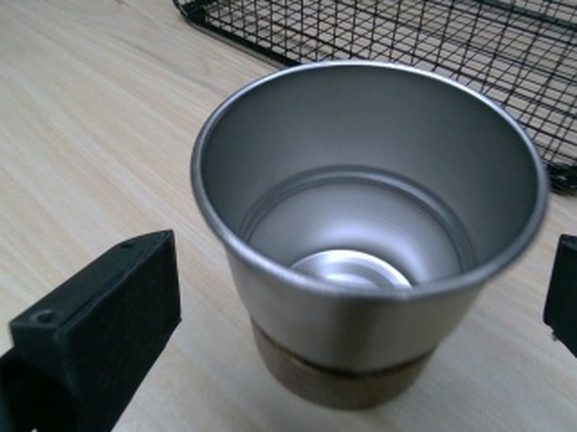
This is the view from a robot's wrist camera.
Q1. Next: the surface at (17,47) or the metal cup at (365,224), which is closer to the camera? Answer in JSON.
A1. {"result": "metal cup at (365,224)"}

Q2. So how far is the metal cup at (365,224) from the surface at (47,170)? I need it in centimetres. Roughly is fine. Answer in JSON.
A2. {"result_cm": 17}

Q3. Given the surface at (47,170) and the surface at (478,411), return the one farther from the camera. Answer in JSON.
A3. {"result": "surface at (47,170)"}

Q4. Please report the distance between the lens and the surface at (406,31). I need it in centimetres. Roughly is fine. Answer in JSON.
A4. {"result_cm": 31}

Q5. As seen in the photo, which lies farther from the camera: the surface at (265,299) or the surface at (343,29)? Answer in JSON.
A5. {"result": "surface at (343,29)"}

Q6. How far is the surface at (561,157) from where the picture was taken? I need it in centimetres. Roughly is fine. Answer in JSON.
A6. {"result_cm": 21}

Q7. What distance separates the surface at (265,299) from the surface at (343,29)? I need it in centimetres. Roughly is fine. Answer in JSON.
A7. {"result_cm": 28}

